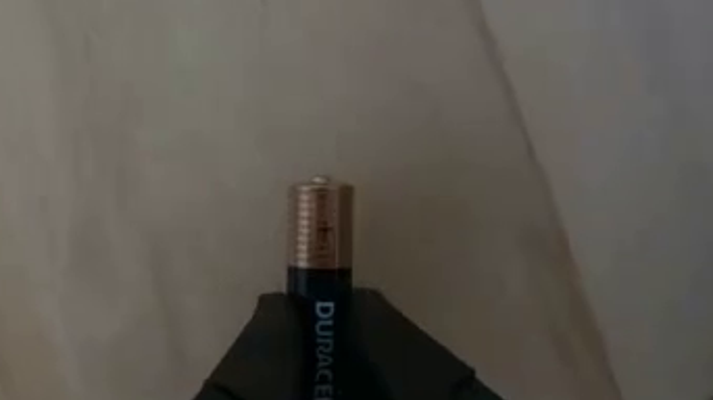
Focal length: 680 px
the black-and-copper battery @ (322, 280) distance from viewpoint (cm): 10
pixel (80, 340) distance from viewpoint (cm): 12
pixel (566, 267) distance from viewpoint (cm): 12
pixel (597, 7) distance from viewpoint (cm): 12
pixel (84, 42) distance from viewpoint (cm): 12
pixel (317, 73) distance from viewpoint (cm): 12
